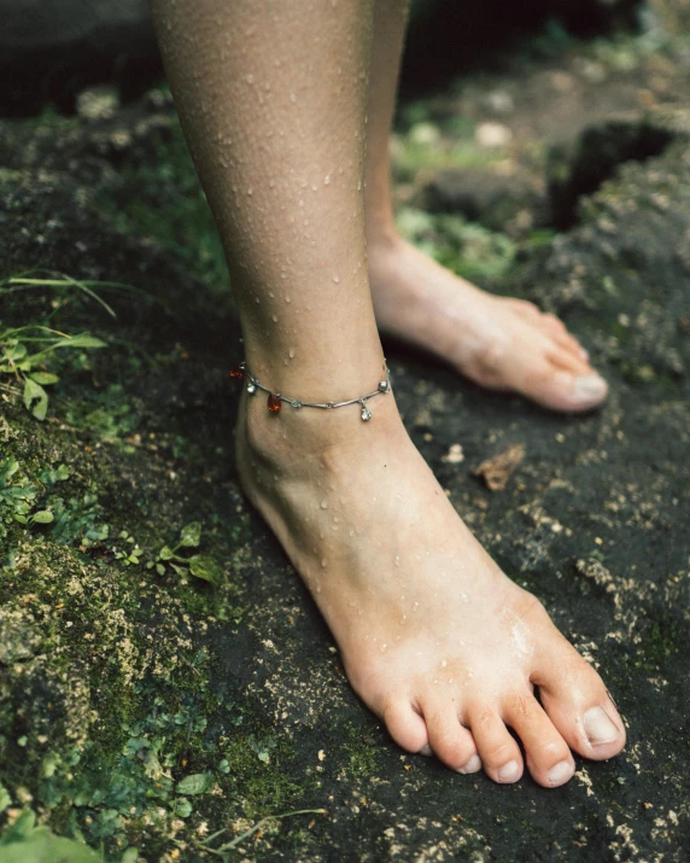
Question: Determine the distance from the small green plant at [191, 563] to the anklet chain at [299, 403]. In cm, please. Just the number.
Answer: 8.8

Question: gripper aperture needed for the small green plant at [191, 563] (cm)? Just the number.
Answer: 3.0

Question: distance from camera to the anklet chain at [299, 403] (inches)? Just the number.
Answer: 20.7

